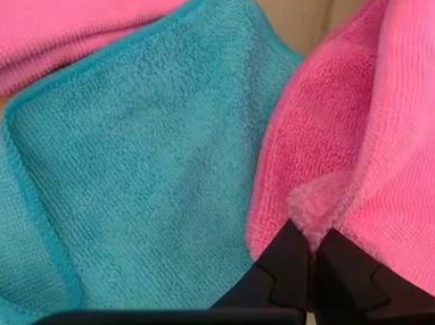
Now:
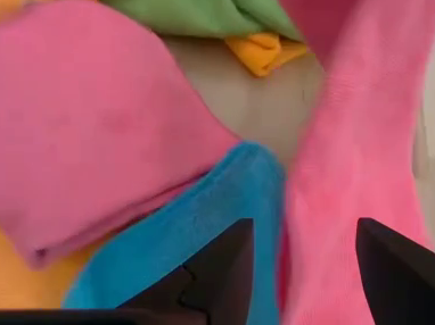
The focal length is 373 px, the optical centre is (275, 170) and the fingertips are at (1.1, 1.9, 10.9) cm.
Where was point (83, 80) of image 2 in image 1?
out of view
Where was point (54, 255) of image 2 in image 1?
out of view
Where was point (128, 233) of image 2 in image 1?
[49, 80]
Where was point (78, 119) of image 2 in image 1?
out of view
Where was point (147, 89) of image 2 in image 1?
out of view
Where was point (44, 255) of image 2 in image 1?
out of view
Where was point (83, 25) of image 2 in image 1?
out of view
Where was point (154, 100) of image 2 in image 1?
out of view
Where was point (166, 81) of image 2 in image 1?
out of view
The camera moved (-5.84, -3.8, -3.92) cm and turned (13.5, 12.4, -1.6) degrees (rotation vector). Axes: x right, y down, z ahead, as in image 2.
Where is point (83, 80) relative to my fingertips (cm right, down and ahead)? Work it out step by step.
Same point in image 1: out of view, so can't triangulate
Estimated depth ≈ 20.5 cm
Right of the camera = (x − centre x) × depth ÷ focal length = (83 − 275) × 20.5 ÷ 373 = -10.6 cm
Down from the camera = (y − centre y) × depth ÷ focal length = (80 − 170) × 20.5 ÷ 373 = -4.9 cm
From the fingertips = (right, down, depth) − fingertips = (-10.6, -4.9, 20.5) − (1.1, 1.9, 10.9) = (-11.7, -6.8, 9.6) cm
Would closing now pinch that exact spot? no
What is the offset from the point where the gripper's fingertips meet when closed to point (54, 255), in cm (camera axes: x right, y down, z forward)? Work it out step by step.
Same point in image 1: out of view, so can't triangulate
Estimated depth ≈ 16.0 cm
Right of the camera = (x − centre x) × depth ÷ focal length = (54 − 275) × 16.0 ÷ 373 = -9.5 cm
Down from the camera = (y − centre y) × depth ÷ focal length = (255 − 170) × 16.0 ÷ 373 = 3.6 cm
From the fingertips = (right, down, depth) − fingertips = (-9.5, 3.6, 16.0) − (1.1, 1.9, 10.9) = (-10.6, 1.7, 5.1) cm
Would closing now pinch that exact spot? no
